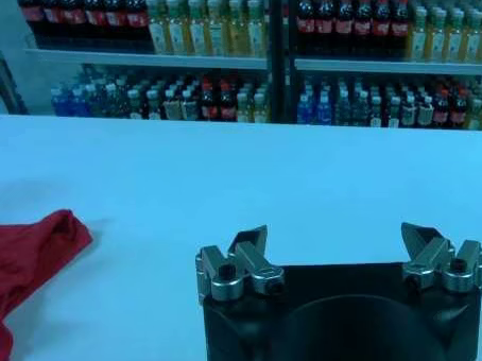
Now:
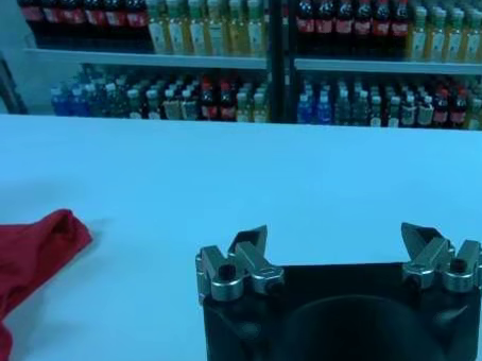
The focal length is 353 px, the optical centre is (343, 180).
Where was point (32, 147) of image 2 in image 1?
[59, 174]
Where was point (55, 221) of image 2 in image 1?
on the gripper
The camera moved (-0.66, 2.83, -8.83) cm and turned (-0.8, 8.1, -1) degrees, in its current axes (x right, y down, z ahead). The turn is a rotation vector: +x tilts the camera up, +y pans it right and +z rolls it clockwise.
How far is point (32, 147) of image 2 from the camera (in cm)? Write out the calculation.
In image 1: (59, 174)
Lens distortion: small
With the camera's turn undone = (59, 174) rotated by (0.8, -8.1, 1) degrees = (-34, 162)
Shift in x = -34 - 32 = -66 px
Pixels from centre = -34 - 343 = -377 px
Depth = (focal length · move right - pixels from centre · move ahead) / shift = (353 · (-0.66) - (-377) · (-8.83)) / (-66) = (-232.98 - 3328.91) / (-66) = -3561.89 / (-66) = 54.0 cm
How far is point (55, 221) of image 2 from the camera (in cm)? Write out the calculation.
In image 1: it moves with the camera, so can't triangulate
Depth ≈ 34.4 cm
